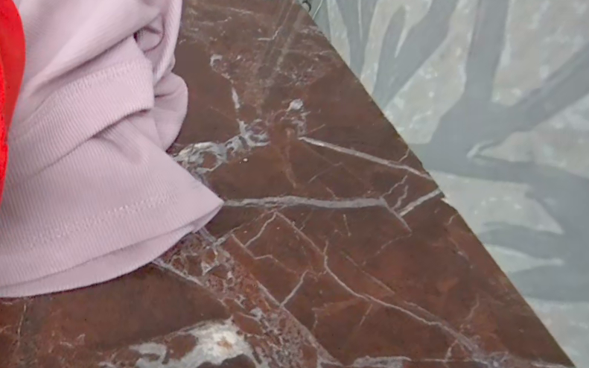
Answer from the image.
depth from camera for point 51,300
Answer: Around 0.191 m.
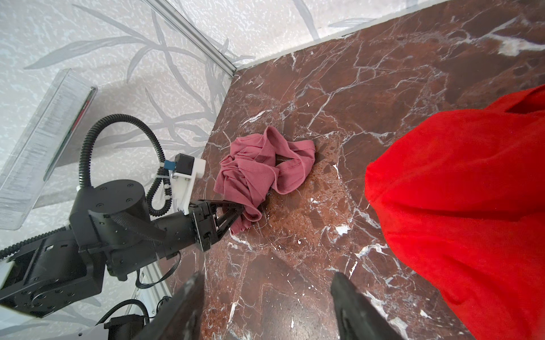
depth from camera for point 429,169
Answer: Around 0.183 m.
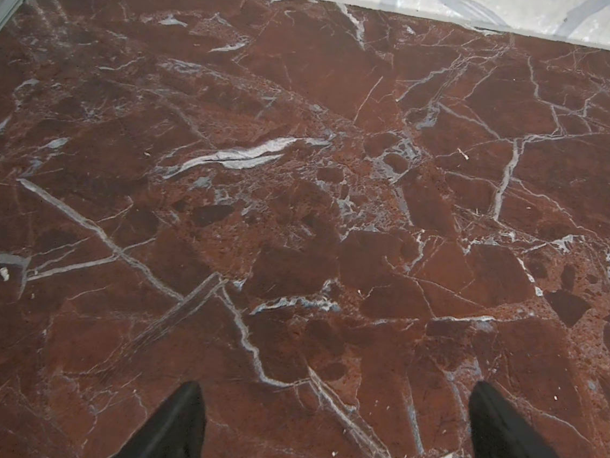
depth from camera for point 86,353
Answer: Around 0.224 m.
